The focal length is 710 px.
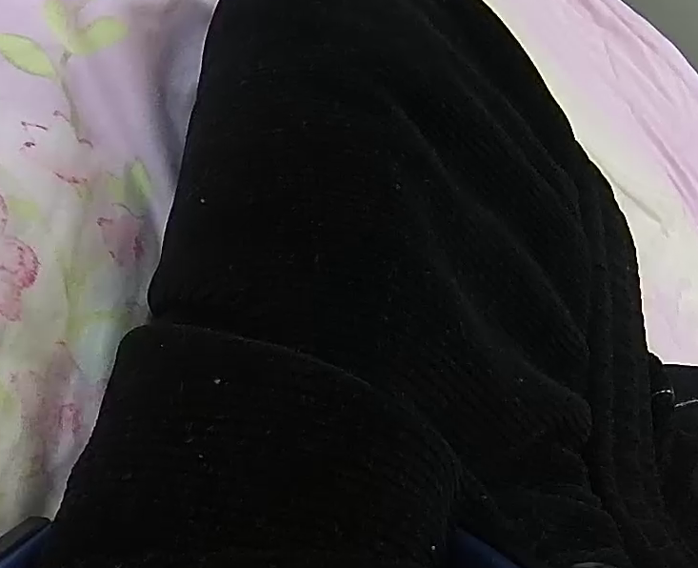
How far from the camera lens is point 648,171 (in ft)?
2.459

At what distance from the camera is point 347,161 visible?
169 millimetres

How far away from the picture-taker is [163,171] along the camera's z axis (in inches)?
8.72

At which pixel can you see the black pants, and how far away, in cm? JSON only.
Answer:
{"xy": [348, 300], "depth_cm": 15.1}

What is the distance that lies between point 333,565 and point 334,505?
11mm

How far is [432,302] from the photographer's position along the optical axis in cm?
16.0

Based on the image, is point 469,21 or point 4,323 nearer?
point 4,323

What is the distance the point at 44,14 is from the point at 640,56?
898mm

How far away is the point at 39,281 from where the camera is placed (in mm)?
168

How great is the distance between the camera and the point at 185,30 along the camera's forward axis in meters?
0.261

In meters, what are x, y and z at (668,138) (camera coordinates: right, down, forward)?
(0.447, -0.208, 0.906)

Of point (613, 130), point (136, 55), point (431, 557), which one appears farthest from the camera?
point (613, 130)

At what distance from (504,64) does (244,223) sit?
132mm

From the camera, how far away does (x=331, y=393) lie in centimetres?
12.8

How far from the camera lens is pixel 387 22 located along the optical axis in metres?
0.207

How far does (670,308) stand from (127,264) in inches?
21.34

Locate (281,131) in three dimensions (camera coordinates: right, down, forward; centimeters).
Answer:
(-1.6, -3.8, 17.3)

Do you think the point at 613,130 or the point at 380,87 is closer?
the point at 380,87
